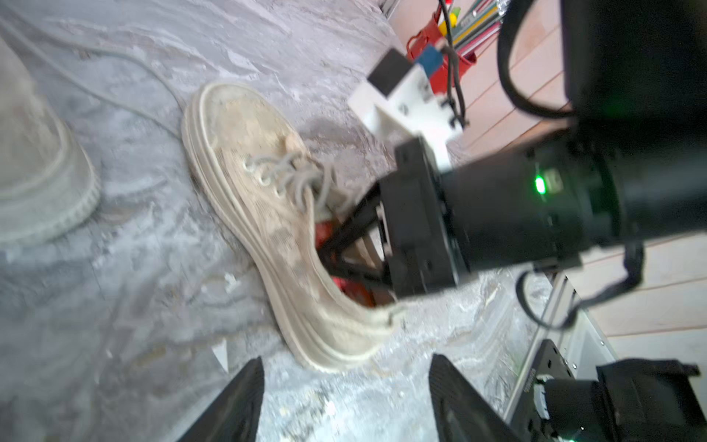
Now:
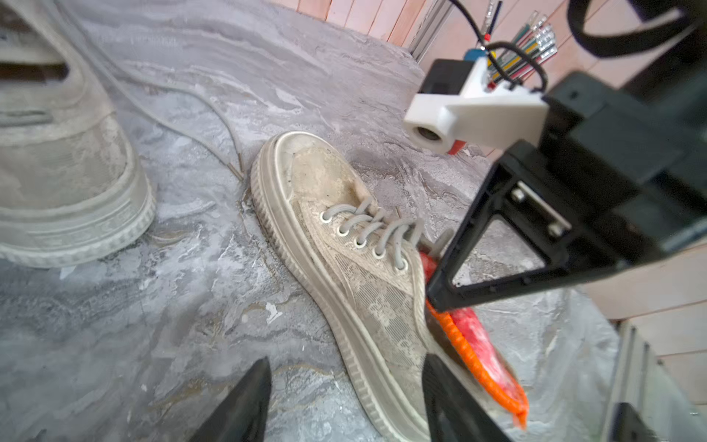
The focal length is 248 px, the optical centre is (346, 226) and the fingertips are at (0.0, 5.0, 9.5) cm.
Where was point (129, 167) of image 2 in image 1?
[64, 147]
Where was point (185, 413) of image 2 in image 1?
[151, 373]
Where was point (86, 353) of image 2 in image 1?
[46, 328]
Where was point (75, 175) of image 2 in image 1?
[5, 160]
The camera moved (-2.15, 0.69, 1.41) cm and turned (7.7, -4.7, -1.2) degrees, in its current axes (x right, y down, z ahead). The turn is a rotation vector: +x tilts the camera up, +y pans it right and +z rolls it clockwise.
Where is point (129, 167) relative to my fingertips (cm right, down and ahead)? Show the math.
Same point in image 1: (64, 147)
Lens distortion: small, but non-square pixels can throw off triangulation
Depth by eye ≈ 13.9 cm
Right of the camera ≈ -12.2 cm
Down from the camera ≈ -3.1 cm
From the fingertips = (right, down, depth) - fingertips = (-12.2, -3.1, 13.9) - (0.0, 5.0, 9.5) = (-12.2, -8.1, 4.4) cm
Between the fingers? no
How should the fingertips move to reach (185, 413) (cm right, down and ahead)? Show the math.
Same point in image 1: (151, 373)
Lens distortion: small
Corrected for the turn = (151, 373) rotated by (-7.7, 4.7, 1.2) degrees = (163, 407)
Disparity in x = 163 - 185 = -22 px
Pixels from centre = 163 - 346 = -183 px
Depth = (focal length * move right - pixels from centre * move ahead) / disparity = (248 * (-2.15) - (-183) * 1.41) / (-22) = (-533.2 - (-258.03)) / (-22) = -275.17 / (-22) = 12.5 cm
Right of the camera ≈ -8.2 cm
Down from the camera ≈ 8.9 cm
From the fingertips = (right, down, depth) - fingertips = (-8.2, 8.9, 12.5) - (0.0, 5.0, 9.5) = (-8.2, 3.9, 3.0) cm
Between the fingers? no
